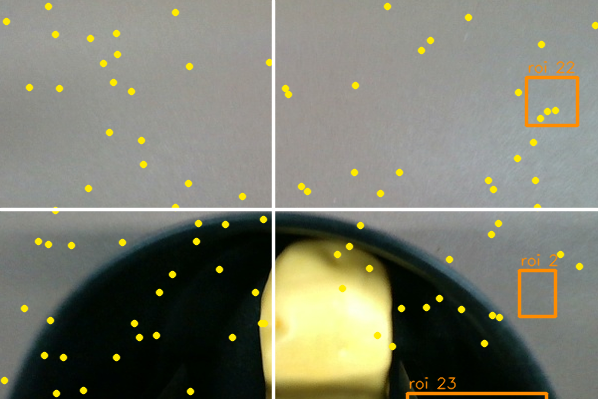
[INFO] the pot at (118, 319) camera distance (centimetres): 15.2
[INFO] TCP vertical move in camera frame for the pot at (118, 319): up
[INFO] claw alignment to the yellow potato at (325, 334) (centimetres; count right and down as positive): 1.3, -2.4
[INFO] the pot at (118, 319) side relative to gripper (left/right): left
